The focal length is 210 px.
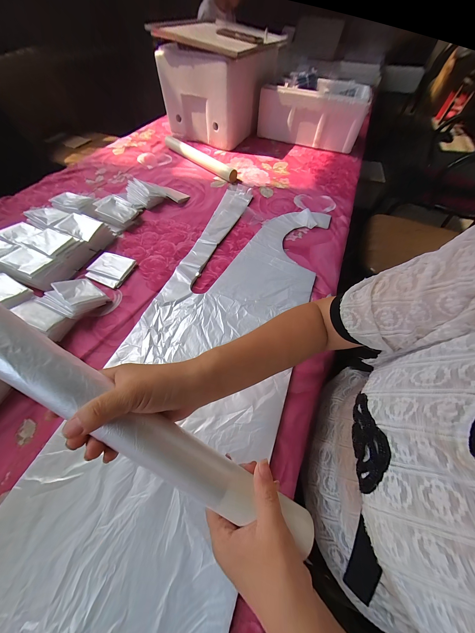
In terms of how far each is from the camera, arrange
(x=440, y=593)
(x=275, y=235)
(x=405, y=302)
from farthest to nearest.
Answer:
(x=275, y=235) → (x=405, y=302) → (x=440, y=593)

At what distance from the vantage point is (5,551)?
239 mm

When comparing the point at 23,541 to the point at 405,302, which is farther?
the point at 23,541

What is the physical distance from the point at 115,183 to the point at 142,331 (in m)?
0.564

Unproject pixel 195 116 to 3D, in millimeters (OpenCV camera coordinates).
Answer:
(-151, -725, 753)

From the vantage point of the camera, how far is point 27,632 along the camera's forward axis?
0.209 metres

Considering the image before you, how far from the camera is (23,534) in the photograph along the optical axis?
0.815 ft

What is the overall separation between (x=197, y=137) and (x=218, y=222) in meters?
0.520

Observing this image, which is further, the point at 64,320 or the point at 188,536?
the point at 64,320

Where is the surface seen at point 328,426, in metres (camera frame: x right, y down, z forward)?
(0.156, 0.189, 0.357)

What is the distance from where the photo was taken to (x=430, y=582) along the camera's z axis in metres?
0.144

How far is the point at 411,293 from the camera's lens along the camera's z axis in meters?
0.209

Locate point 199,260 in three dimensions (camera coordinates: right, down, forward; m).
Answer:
(-0.091, -0.133, 0.494)

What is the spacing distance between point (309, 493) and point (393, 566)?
0.207 meters

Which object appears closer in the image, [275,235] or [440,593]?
[440,593]

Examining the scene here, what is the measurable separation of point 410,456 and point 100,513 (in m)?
0.360

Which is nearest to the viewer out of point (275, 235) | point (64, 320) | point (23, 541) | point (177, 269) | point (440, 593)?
point (440, 593)

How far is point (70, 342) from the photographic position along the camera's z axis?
14.81 inches

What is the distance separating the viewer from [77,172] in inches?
26.77

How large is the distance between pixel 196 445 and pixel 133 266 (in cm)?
41.8

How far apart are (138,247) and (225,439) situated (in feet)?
1.551

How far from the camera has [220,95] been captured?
2.355 feet

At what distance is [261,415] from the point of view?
326 millimetres
